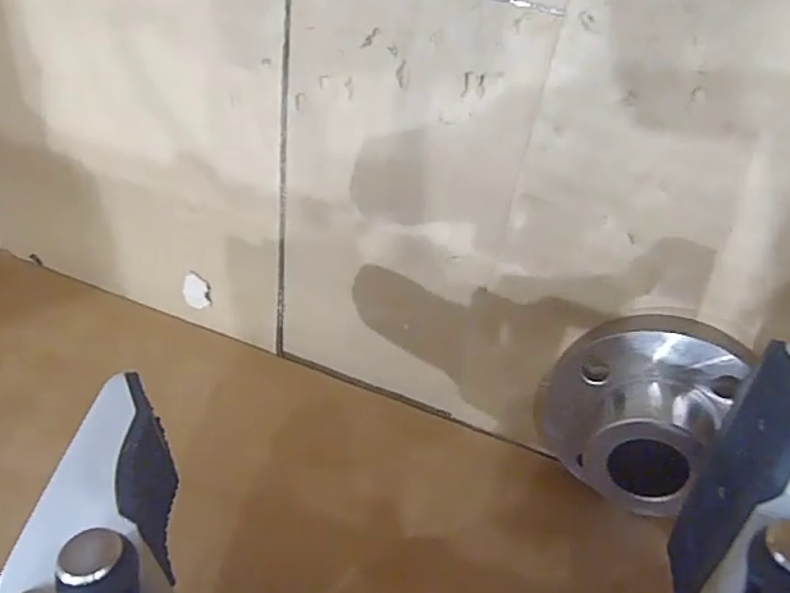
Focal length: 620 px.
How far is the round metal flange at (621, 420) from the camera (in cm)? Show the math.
Physical size ~ 5.1 cm
Endpoints: (588, 485), (676, 317)
Apparent size = sqrt((676 - 588)**2 + (485 - 317)**2) = 190 px
Depth = focal length * physical size / apparent size = 620 * 5.1 / 190 = 16.6 cm
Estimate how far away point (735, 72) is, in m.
0.120
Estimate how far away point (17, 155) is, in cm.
19.2
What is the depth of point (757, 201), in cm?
13.1
